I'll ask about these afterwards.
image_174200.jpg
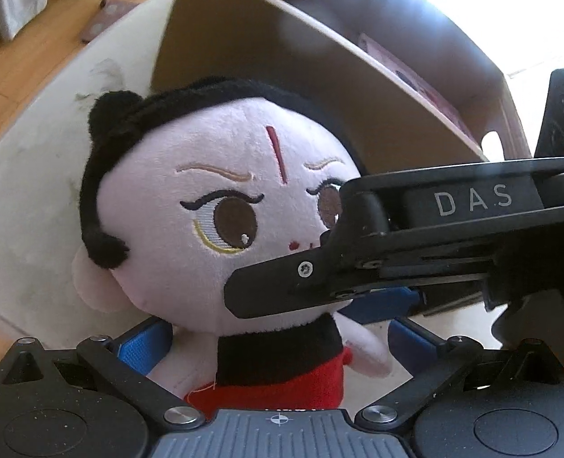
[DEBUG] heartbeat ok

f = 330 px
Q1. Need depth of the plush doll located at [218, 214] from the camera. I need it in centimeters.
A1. approx. 12.2cm

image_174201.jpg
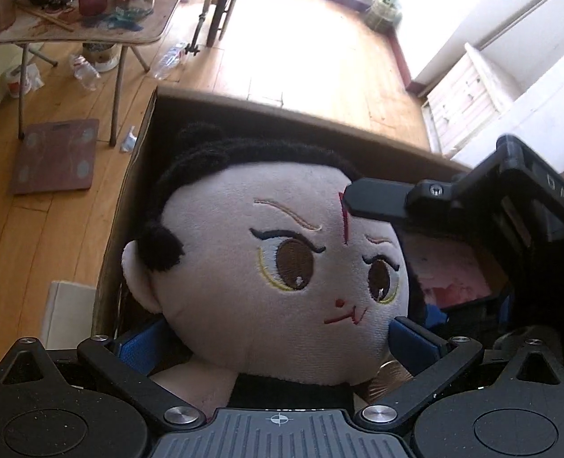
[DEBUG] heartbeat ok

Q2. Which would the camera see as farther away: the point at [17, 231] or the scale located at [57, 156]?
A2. the scale located at [57, 156]

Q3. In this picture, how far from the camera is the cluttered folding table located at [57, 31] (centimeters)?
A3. approx. 41.1cm

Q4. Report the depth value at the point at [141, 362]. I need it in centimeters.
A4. approx. 10.6cm

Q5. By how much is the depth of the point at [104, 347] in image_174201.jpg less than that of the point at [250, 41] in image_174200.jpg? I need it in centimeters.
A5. 10.0cm

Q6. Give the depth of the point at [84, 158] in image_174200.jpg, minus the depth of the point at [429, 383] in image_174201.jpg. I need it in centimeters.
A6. 12.1cm

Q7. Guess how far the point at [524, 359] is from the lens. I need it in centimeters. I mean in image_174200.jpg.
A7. approx. 7.4cm

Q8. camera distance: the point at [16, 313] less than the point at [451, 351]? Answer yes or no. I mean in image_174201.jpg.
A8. no

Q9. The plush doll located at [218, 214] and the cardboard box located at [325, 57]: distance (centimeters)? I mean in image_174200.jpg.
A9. approx. 13.0cm

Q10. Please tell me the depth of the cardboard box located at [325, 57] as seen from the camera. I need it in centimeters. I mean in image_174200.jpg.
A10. approx. 18.9cm

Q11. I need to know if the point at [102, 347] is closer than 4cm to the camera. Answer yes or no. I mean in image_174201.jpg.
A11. no

